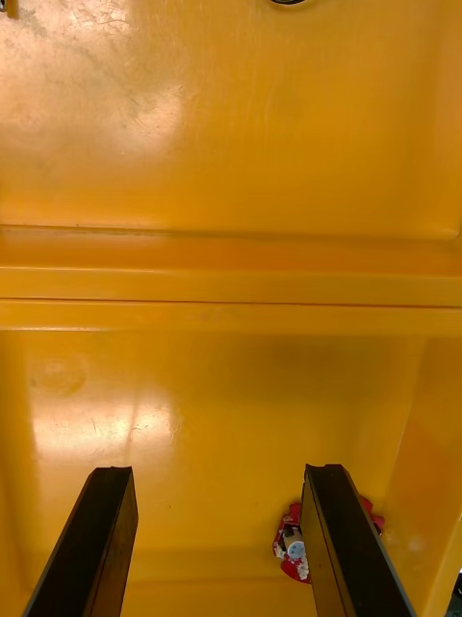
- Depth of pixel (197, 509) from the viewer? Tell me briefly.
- 29.8 centimeters, roughly.
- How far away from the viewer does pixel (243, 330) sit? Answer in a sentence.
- Pixel (243, 330) sits about 17.6 centimeters away.
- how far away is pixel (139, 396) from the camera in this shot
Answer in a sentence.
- It's about 25.8 centimeters away.
